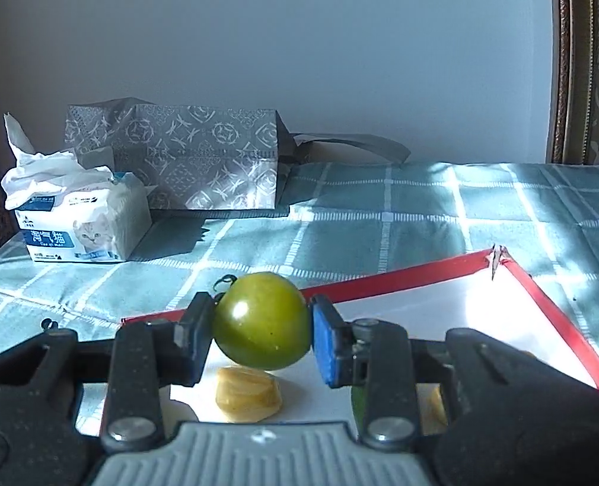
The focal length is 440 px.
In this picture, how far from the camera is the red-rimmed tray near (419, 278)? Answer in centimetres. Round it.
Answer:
36 centimetres.
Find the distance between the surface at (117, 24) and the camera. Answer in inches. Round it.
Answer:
29 inches.
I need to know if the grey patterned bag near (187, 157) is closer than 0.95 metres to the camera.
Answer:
Yes.
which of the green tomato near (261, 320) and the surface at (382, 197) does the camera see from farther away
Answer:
The surface at (382, 197).
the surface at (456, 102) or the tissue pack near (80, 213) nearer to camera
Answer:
The tissue pack near (80, 213).
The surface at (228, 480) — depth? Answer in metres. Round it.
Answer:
0.05 metres.
